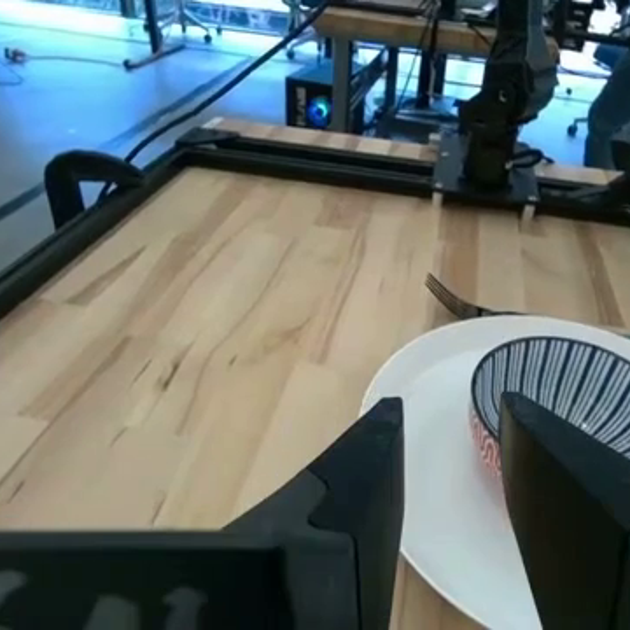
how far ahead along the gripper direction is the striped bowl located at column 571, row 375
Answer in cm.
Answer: 24
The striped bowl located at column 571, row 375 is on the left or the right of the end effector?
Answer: right
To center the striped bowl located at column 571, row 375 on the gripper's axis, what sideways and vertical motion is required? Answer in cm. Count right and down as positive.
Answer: [10, 10]
